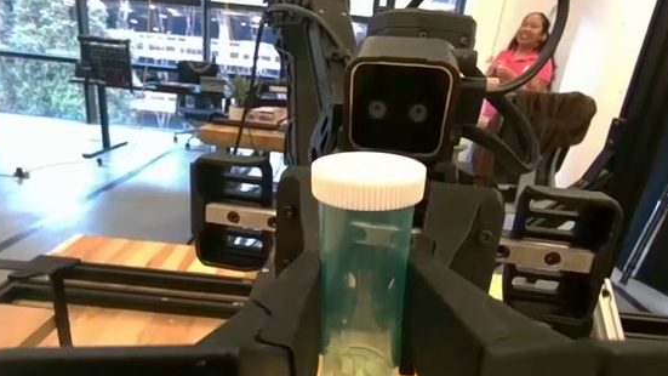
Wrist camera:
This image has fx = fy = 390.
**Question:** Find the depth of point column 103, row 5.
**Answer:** 3.76m

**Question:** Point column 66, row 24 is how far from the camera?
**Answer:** 3.83m

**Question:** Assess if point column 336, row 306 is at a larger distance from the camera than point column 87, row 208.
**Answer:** no

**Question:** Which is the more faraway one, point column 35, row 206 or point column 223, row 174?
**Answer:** point column 35, row 206

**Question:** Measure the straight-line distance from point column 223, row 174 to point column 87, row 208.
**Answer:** 2.92m

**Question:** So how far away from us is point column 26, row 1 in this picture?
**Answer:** 3.78m

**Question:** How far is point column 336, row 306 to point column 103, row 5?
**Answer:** 4.66m

